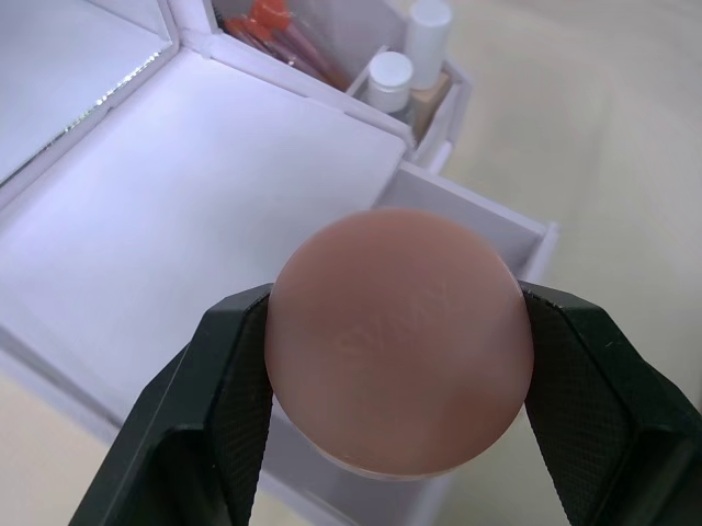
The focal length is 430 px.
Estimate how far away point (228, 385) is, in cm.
6.2
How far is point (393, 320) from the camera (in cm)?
8.1
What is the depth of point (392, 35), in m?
0.257
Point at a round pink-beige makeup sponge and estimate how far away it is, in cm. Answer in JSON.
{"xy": [400, 355], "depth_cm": 7.9}
